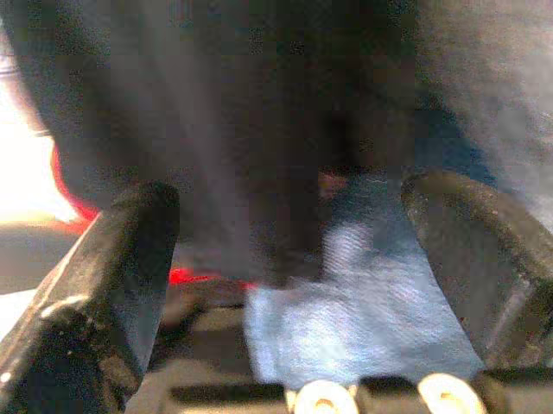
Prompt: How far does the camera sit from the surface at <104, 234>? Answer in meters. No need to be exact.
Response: Roughly 0.07 m

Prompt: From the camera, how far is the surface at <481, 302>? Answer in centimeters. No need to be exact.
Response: Roughly 7 cm

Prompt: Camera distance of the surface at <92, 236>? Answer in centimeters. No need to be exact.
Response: Roughly 7 cm

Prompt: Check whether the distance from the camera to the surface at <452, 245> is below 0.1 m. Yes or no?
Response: Yes

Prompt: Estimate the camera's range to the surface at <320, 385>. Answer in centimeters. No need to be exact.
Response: Roughly 6 cm

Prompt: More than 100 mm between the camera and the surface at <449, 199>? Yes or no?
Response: No

